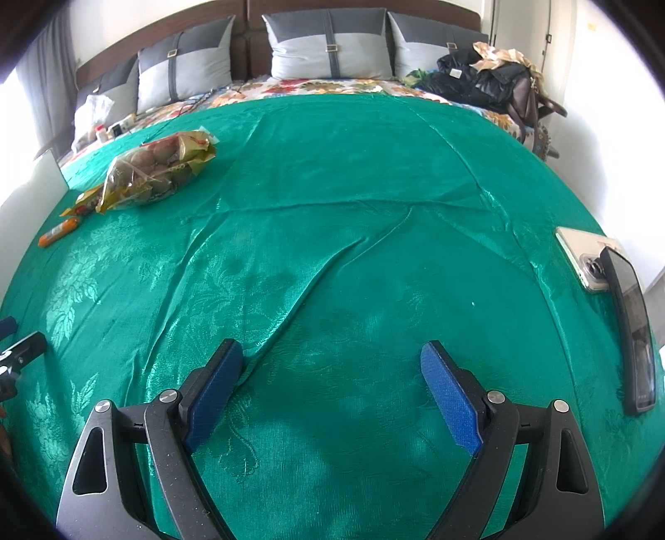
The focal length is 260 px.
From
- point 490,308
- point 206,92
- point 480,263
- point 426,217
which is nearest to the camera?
point 490,308

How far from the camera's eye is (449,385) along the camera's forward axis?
0.08m

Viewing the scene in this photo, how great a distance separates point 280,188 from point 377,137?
0.481 ft

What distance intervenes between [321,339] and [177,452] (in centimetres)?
8.5

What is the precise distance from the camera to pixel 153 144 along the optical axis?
174 mm

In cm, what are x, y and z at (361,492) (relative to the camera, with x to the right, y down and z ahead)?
(1.3, 8.9, 7.6)

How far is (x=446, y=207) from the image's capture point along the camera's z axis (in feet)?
0.59

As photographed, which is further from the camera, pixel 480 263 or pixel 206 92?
pixel 206 92

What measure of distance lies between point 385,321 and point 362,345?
0.02 m

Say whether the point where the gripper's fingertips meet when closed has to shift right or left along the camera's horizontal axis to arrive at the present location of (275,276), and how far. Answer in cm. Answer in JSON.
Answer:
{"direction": "left", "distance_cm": 3.2}

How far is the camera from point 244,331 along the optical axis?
0.12 meters

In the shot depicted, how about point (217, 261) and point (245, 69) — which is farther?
point (245, 69)

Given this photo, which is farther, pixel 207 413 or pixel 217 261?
pixel 217 261

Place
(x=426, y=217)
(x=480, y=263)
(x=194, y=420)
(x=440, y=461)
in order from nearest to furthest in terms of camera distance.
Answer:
1. (x=194, y=420)
2. (x=440, y=461)
3. (x=480, y=263)
4. (x=426, y=217)

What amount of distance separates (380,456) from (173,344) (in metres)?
0.12

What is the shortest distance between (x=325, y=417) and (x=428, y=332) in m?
0.07

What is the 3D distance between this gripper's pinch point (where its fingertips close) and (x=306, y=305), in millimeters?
25

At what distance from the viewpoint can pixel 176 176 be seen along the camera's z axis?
195 millimetres

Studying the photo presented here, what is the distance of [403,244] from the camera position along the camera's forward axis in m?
0.16

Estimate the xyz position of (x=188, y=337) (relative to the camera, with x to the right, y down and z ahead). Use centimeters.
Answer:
(-7.5, 3.4, 11.9)

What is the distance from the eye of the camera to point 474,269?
0.14 meters

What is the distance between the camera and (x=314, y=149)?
0.24 metres

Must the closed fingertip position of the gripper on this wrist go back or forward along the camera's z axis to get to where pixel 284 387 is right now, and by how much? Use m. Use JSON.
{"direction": "back", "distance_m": 0.023}

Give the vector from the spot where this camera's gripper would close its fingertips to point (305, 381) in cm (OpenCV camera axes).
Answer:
(-1.2, 1.2, -2.1)

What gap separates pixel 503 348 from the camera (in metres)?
0.11

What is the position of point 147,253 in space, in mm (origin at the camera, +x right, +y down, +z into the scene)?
(-137, -16, 158)

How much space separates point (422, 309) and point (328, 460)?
88 millimetres
